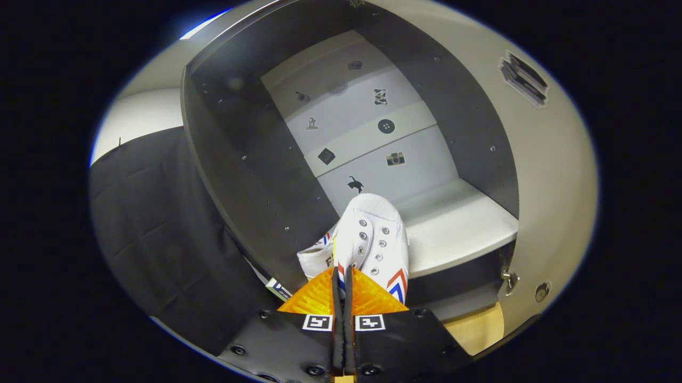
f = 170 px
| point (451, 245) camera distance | 0.191 m |
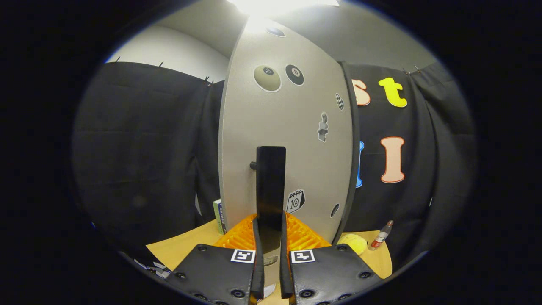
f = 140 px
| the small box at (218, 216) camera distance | 0.593 m |
